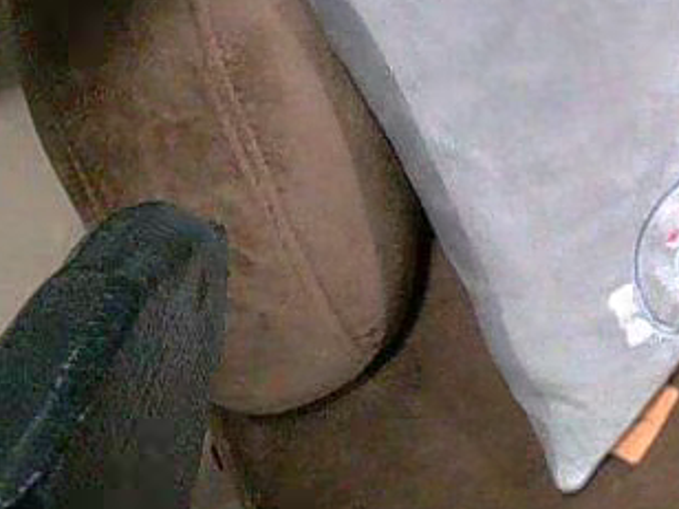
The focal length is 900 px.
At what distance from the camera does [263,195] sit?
1.264ft

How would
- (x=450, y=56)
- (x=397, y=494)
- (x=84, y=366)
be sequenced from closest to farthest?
(x=84, y=366)
(x=450, y=56)
(x=397, y=494)

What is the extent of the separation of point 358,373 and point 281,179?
0.122 meters

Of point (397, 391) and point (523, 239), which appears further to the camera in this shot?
point (397, 391)

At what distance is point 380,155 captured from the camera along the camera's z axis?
42.3 cm

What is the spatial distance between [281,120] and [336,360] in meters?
0.120

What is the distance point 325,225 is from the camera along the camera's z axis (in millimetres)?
404

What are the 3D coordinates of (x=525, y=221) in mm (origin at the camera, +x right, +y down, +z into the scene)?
(78, -14, 370)

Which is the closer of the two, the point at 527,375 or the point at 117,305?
the point at 117,305

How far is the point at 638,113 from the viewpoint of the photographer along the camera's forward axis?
14.87 inches

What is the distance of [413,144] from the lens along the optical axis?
354mm

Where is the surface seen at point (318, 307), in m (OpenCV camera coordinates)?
(-0.009, 0.024, 0.415)

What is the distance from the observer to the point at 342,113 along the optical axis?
1.307ft

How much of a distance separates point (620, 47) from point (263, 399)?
23.3 centimetres

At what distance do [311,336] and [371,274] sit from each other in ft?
0.131

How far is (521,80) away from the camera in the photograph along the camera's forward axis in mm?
353

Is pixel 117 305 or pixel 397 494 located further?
pixel 397 494

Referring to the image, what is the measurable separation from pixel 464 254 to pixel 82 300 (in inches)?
12.06

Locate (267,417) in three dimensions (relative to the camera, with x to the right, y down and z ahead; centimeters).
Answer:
(-3.4, 8.0, 46.2)

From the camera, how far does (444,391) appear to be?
17.80 inches

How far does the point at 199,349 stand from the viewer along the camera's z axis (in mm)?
97

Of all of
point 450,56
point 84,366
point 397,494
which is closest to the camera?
point 84,366

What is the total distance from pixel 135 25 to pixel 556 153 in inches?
7.01
